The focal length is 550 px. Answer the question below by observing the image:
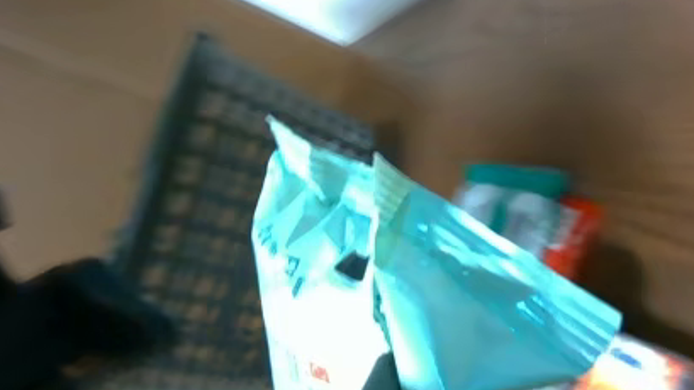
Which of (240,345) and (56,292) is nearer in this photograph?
(56,292)

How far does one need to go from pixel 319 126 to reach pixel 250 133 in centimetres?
8.3

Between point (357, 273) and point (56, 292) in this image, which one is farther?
point (56, 292)

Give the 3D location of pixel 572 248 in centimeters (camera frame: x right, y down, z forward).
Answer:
(16.1, 3.8, 37.5)

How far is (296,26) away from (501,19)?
0.579 metres

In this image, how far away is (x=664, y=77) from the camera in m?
0.351

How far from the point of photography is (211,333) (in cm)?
60.7

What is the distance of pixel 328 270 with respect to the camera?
0.406 ft

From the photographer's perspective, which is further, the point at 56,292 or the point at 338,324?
the point at 56,292

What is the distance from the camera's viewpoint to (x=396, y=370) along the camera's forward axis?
0.269ft

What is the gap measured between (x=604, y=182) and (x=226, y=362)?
0.439m

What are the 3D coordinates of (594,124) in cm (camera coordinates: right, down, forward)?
(18.9, -5.4, 40.0)

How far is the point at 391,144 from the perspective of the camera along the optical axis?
741 mm

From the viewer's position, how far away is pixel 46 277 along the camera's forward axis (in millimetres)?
320

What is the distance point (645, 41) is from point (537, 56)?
0.420 feet

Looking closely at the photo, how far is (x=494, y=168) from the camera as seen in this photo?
0.486m

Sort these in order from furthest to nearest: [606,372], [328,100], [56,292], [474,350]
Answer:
[328,100] → [56,292] → [606,372] → [474,350]

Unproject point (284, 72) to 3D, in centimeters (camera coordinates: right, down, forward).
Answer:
(-11.5, -23.3, 106.7)

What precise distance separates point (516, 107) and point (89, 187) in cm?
73.1

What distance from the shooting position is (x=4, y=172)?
91.8 cm

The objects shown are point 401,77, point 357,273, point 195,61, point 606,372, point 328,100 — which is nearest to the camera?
point 357,273

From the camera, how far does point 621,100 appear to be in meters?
0.381

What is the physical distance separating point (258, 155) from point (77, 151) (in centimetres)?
47.2
